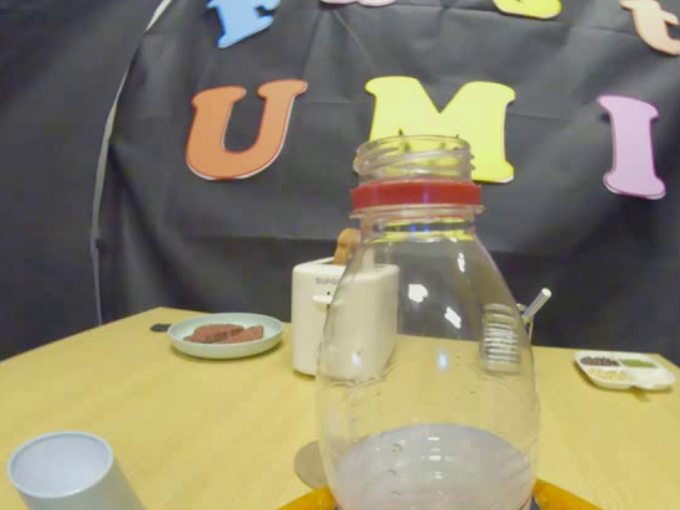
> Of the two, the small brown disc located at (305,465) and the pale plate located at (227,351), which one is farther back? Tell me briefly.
My answer is the pale plate.
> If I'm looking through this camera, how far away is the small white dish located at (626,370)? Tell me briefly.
I'd estimate 47 centimetres.
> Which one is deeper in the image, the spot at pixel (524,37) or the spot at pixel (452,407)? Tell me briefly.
The spot at pixel (524,37) is the more distant one.
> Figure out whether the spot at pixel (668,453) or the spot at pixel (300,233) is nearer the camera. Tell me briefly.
The spot at pixel (668,453) is nearer the lens.
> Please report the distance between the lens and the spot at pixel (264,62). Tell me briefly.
About 102 centimetres from the camera.
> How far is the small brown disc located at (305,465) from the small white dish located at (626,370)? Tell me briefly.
About 48 centimetres apart.
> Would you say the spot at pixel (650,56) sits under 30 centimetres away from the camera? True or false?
false
